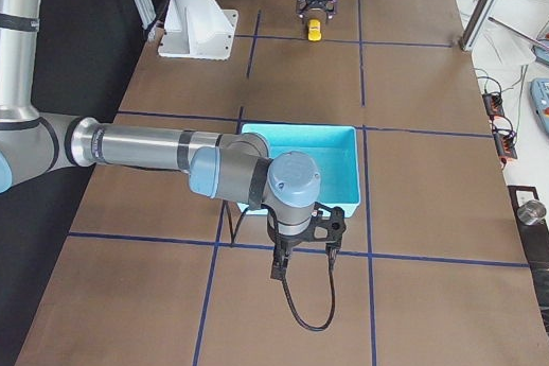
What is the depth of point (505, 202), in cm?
109.1
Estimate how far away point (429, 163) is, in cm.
116.3
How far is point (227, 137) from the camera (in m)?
0.71
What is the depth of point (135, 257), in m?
1.00
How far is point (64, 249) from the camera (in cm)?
101.4
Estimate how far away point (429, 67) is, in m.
1.40
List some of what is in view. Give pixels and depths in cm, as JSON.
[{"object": "silver metal cup", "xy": [529, 212], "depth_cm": 108.0}]
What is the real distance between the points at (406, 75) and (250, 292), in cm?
88.0
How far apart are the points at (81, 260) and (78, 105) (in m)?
0.47
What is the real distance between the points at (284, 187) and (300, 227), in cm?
12.6
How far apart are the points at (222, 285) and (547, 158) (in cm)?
111.5
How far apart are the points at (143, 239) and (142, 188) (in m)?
0.15
